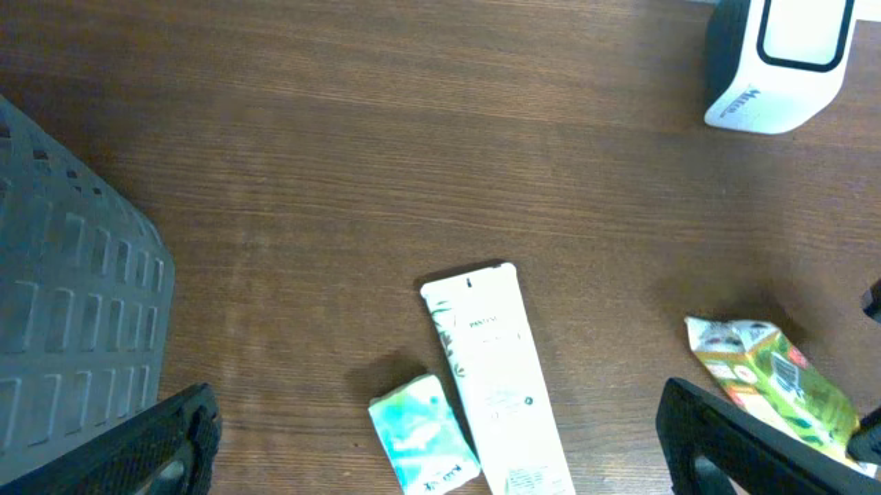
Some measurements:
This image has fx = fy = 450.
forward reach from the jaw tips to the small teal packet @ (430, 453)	14.0 cm
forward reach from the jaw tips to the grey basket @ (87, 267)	11.7 cm
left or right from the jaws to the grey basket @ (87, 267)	Left
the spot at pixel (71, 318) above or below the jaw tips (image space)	Above
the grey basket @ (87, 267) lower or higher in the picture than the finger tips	Higher
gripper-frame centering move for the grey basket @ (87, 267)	Left 17.2 cm, down 3.0 cm
